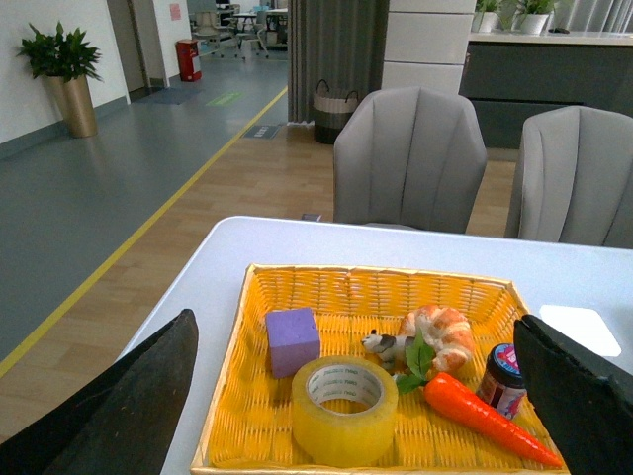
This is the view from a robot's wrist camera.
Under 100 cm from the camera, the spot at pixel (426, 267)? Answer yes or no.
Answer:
Yes.
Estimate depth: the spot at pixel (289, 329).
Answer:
The range from the camera to the spot at pixel (289, 329) is 47.4 cm.
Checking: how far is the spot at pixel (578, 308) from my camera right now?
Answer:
The depth of the spot at pixel (578, 308) is 62.2 cm.
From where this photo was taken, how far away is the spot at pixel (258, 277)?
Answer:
Measured from the camera, the spot at pixel (258, 277) is 56.0 cm away.
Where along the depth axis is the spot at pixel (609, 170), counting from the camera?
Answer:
Seen from the camera, the spot at pixel (609, 170) lies at a depth of 95.9 cm.
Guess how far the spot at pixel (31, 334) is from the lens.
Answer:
The estimated depth of the spot at pixel (31, 334) from the camera is 151.5 cm.
